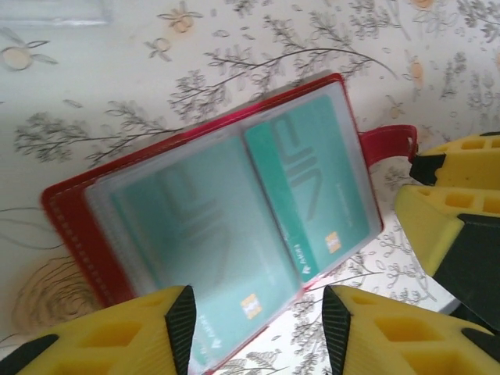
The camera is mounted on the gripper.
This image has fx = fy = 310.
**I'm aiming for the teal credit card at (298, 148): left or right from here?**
right

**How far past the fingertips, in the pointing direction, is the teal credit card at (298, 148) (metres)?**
approx. 0.08 m

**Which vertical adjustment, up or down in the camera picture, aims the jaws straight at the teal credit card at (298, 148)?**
up

